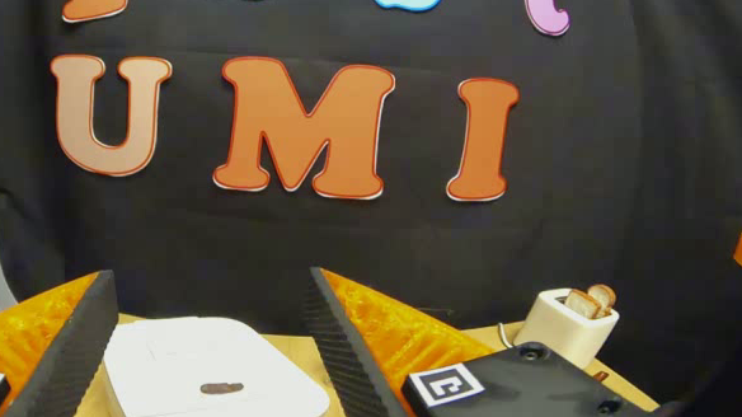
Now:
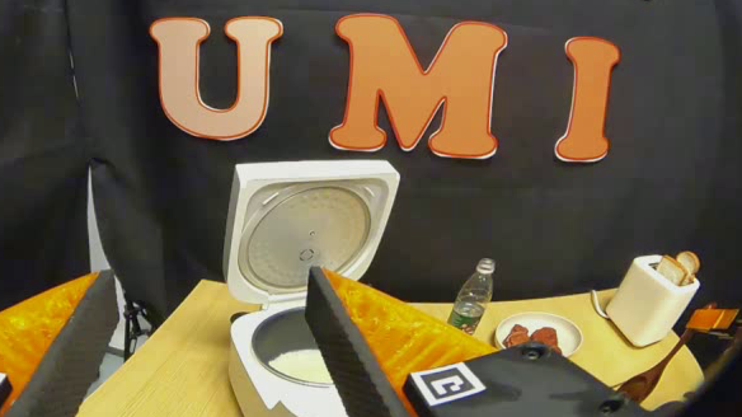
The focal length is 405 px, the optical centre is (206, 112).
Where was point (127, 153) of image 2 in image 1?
[28, 183]
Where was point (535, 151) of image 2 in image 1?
[425, 191]
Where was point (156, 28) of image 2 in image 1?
[56, 64]
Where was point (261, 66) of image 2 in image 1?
[150, 106]
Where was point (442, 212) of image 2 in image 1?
[329, 250]
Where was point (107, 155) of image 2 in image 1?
[7, 185]
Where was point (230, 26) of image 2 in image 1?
[123, 65]
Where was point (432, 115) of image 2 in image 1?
[316, 156]
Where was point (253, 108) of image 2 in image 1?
[142, 146]
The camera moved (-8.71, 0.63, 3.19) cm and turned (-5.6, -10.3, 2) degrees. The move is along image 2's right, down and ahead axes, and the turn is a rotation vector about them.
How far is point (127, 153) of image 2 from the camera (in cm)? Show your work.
In image 1: (28, 183)
Lens distortion: too large to triangulate
Depth by eye: about 108.5 cm
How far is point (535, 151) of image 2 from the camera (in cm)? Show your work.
In image 1: (425, 191)
Lens distortion: too large to triangulate
Depth by eye: about 64.1 cm
